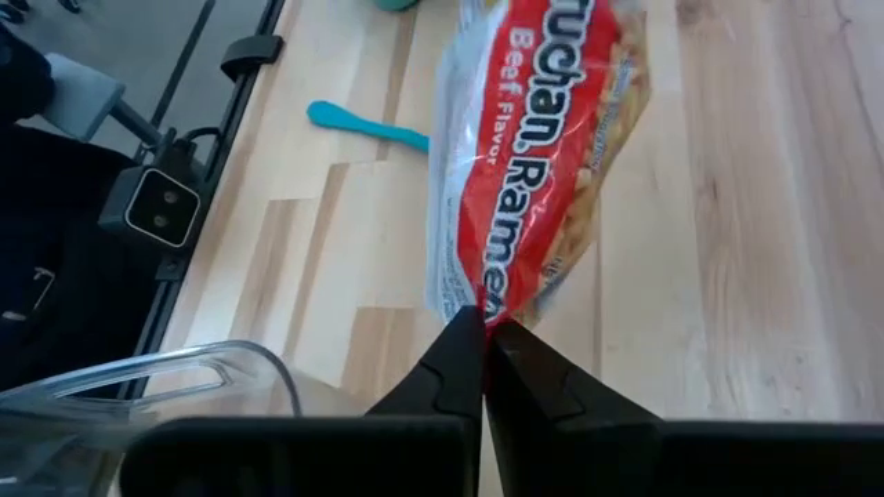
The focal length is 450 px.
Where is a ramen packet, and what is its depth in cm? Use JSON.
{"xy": [532, 152], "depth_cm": 9.8}
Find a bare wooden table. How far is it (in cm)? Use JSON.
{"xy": [747, 276], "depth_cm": 20.3}
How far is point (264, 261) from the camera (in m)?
0.298
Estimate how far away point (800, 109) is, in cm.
22.5
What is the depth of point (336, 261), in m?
0.280
